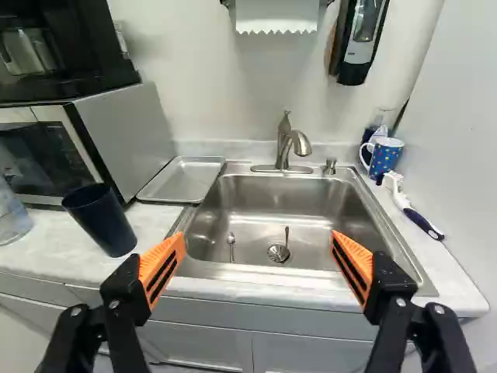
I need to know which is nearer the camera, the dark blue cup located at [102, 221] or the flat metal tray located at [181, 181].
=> the dark blue cup
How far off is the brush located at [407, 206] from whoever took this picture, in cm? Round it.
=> ~58 cm
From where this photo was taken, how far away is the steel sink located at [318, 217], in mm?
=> ~808 mm
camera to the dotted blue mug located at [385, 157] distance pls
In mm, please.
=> ~656 mm
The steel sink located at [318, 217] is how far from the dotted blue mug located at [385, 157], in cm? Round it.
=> ~34 cm
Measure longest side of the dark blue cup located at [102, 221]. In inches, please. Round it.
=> ~7 in
